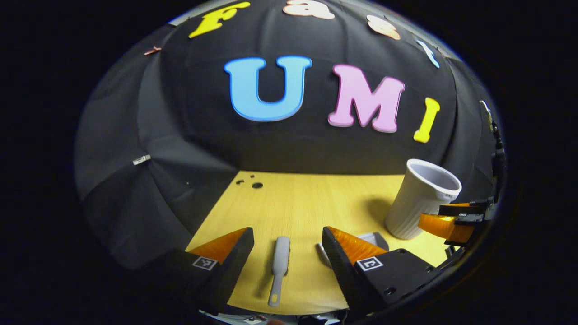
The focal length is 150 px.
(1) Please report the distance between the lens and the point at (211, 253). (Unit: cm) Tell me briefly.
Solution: 8.0 cm or so.
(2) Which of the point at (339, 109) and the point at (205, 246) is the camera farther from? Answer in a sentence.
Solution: The point at (339, 109) sits farther back.
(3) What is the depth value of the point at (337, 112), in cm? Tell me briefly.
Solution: 44.4 cm from the camera.
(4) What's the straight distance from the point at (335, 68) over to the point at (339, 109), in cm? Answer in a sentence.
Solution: It's about 16.0 cm.
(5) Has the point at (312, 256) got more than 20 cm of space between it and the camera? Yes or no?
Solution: Yes
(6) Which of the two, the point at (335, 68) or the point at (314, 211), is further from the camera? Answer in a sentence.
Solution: The point at (314, 211) is the farther one.
